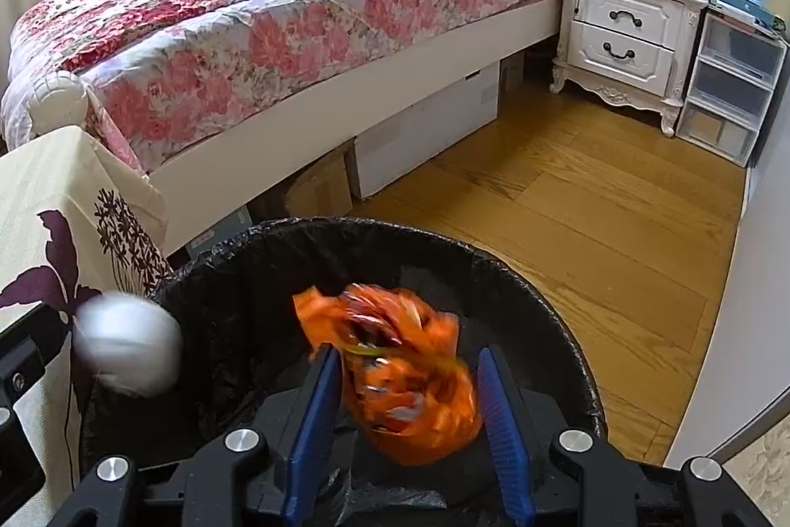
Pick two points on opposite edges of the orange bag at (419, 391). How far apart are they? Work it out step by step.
True size ≈ 5.4 cm
Edges: (355, 284), (456, 451)
Size in pixels = √((456 − 355)² + (451 − 284)²) = 195 px
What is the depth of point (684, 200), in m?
1.194
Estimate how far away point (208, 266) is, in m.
0.269
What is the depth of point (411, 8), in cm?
92.3
